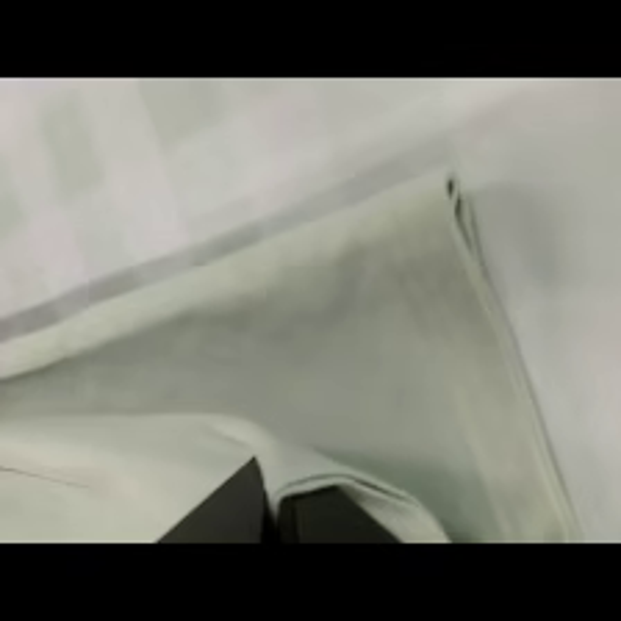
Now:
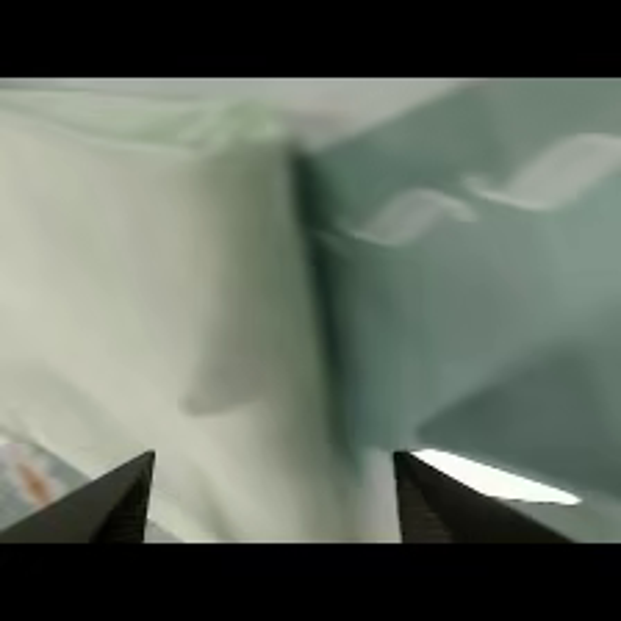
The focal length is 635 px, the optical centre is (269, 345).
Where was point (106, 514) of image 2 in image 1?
on the gripper
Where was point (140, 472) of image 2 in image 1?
on the gripper
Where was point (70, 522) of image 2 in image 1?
on the gripper
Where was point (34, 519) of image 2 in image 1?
on the gripper
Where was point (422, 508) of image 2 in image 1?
on the gripper
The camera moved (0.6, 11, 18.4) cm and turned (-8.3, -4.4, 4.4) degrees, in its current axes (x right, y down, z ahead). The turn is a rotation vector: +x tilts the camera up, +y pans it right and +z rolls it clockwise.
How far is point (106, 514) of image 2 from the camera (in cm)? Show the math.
Match in image 1: it moves with the camera, so can't triangulate
Depth ≈ 14.9 cm
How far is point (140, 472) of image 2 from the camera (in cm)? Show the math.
Match in image 1: it moves with the camera, so can't triangulate
Depth ≈ 17.5 cm
